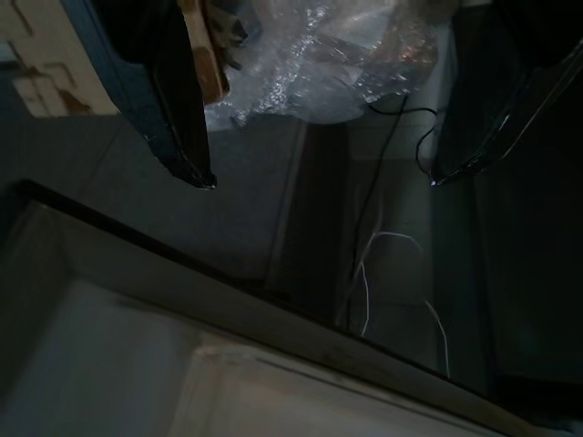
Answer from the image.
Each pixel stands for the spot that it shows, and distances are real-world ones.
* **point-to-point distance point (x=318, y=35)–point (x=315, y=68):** 4.7 cm.
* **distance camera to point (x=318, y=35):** 51.0 cm.
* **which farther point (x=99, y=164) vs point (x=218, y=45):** Point (x=99, y=164).
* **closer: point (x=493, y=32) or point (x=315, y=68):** Point (x=493, y=32).
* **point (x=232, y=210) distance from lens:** 58.2 cm.
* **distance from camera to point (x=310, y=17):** 48.9 cm.
